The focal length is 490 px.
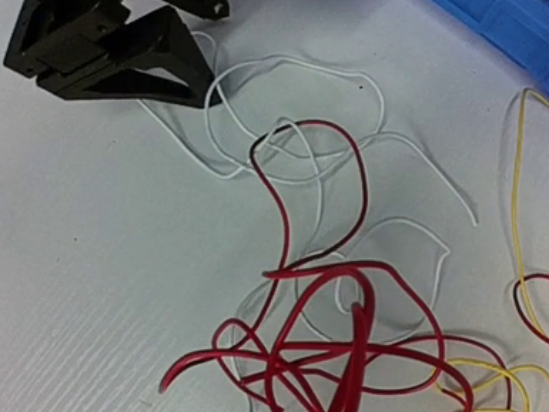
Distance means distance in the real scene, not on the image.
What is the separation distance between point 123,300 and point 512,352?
18.5 cm

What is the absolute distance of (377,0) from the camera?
26.8 cm

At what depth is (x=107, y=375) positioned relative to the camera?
8.23 inches

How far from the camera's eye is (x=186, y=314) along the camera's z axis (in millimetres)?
217

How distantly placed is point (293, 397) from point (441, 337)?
0.237 ft

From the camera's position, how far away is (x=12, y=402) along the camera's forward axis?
0.206 metres

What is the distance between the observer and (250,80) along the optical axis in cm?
25.3

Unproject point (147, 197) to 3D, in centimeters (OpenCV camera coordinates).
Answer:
(-6.2, -0.5, 23.5)

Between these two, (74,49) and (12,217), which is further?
(12,217)

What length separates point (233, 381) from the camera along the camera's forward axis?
0.206 meters

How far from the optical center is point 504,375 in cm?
19.9

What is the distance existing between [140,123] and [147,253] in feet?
0.228

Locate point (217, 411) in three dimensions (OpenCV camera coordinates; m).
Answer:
(-0.026, 0.090, 0.202)

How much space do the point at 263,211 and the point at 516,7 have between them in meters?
0.156

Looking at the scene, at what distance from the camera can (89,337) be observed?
0.705 ft

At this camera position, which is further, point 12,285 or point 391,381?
point 12,285

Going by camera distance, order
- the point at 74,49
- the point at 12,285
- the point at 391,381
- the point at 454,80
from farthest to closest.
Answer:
the point at 454,80 → the point at 12,285 → the point at 391,381 → the point at 74,49

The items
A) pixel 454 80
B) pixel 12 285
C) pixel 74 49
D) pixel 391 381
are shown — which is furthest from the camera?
pixel 454 80

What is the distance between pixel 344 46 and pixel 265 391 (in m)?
0.182

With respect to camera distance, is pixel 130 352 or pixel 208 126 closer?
pixel 130 352

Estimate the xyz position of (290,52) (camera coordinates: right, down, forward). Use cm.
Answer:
(0.8, -8.4, 25.8)

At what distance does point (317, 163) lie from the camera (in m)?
0.237

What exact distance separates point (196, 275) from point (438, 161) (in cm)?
13.0
